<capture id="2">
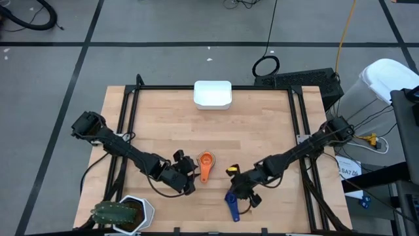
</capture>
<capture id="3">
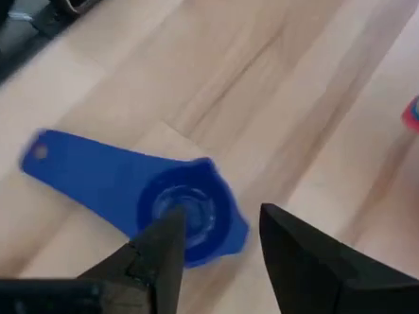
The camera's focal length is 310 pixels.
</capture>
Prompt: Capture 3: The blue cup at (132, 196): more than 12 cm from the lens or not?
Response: yes

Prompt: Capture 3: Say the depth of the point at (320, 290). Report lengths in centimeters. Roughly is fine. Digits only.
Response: 7

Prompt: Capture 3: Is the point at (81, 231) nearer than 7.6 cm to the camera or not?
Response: no

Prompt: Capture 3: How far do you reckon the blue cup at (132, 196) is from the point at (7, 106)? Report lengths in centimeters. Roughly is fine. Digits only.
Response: 10

